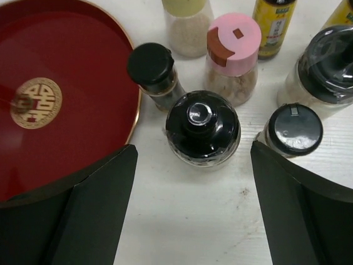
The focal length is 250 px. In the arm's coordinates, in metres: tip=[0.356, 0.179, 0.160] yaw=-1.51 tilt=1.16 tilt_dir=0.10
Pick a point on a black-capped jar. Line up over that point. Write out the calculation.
Black-capped jar: at (292, 131)
Where the gripper would land: (199, 156)
Error right in the picture: about 0.071 m
Error up in the picture: about 0.018 m
Picture right, in the arm's axes = (cos(yaw), sin(yaw)) = (cos(-1.51), sin(-1.51)) = (0.061, -0.998)
Picture up, in the arm's axes = (-sin(yaw), cos(yaw)) = (0.998, 0.061)
Move = error right * picture right + error up * picture up = 0.071 * (0.061, -0.998) + 0.018 * (0.998, 0.061) = (0.022, -0.070) m
Target = tip + move = (0.356, 0.179) + (0.022, -0.070) = (0.378, 0.109) m
Distance to move = sqrt(0.022^2 + (-0.070)^2) = 0.073 m
Lined up before the move (within 0.02 m)? 0.073 >= 0.02, so no
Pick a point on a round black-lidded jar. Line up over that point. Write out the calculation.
Round black-lidded jar: at (202, 128)
Where the gripper would land: (199, 156)
Error right in the picture: about 0.006 m
Error up in the picture: about 0.014 m
Picture right, in the arm's axes = (cos(yaw), sin(yaw)) = (cos(-1.51), sin(-1.51)) = (0.061, -0.998)
Picture up, in the arm's axes = (-sin(yaw), cos(yaw)) = (0.998, 0.061)
Move = error right * picture right + error up * picture up = 0.006 * (0.061, -0.998) + 0.014 * (0.998, 0.061) = (0.014, -0.005) m
Target = tip + move = (0.356, 0.179) + (0.014, -0.005) = (0.370, 0.174) m
Distance to move = sqrt(0.014^2 + (-0.005)^2) = 0.015 m
Lined up before the move (within 0.02 m)? 0.015 < 0.02, so yes
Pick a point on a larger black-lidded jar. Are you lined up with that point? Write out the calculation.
Larger black-lidded jar: at (339, 65)
Where the gripper would land: (199, 156)
Error right in the picture: about 0.111 m
Error up in the picture: about 0.067 m
Picture right, in the arm's axes = (cos(yaw), sin(yaw)) = (cos(-1.51), sin(-1.51)) = (0.061, -0.998)
Picture up, in the arm's axes = (-sin(yaw), cos(yaw)) = (0.998, 0.061)
Move = error right * picture right + error up * picture up = 0.111 * (0.061, -0.998) + 0.067 * (0.998, 0.061) = (0.074, -0.107) m
Target = tip + move = (0.356, 0.179) + (0.074, -0.107) = (0.430, 0.072) m
Distance to move = sqrt(0.074^2 + (-0.107)^2) = 0.130 m
Lined up (within 0.02 m)? 0.130 >= 0.02, so no
